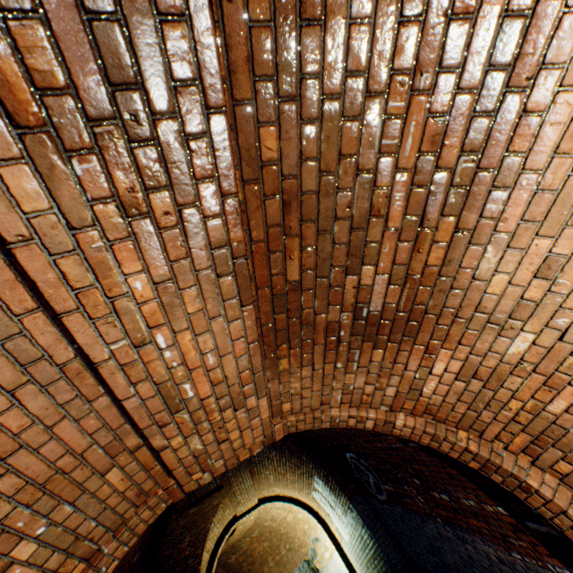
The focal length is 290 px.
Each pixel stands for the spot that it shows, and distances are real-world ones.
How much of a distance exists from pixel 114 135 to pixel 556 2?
1.58 meters

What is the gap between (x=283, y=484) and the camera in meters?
9.98

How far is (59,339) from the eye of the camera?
1271 millimetres

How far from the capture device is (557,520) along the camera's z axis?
2.18 m

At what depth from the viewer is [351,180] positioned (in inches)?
55.7

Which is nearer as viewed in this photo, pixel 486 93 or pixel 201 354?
pixel 486 93

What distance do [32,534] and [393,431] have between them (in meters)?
2.69

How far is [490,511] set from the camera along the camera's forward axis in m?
3.09

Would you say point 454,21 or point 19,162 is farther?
point 454,21

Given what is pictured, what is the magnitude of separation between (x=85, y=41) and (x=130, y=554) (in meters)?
5.91

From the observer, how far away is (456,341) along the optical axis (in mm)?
2010

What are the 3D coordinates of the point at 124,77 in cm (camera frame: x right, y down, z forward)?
(-48, -63, 86)

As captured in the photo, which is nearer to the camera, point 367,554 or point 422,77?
point 422,77

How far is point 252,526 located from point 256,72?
49.8 feet

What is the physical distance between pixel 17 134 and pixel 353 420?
2963 millimetres

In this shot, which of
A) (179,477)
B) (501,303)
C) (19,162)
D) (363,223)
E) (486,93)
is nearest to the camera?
(19,162)

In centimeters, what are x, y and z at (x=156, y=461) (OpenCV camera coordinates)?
(-95, 128, 210)

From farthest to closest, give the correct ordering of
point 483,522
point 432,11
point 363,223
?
point 483,522, point 363,223, point 432,11

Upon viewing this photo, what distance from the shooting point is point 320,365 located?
91.4 inches

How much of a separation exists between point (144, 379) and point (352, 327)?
53.4 inches

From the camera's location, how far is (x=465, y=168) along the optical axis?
4.47 ft

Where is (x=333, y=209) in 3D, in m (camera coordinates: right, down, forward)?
(0.25, -0.41, 1.50)

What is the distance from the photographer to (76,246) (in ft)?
3.37
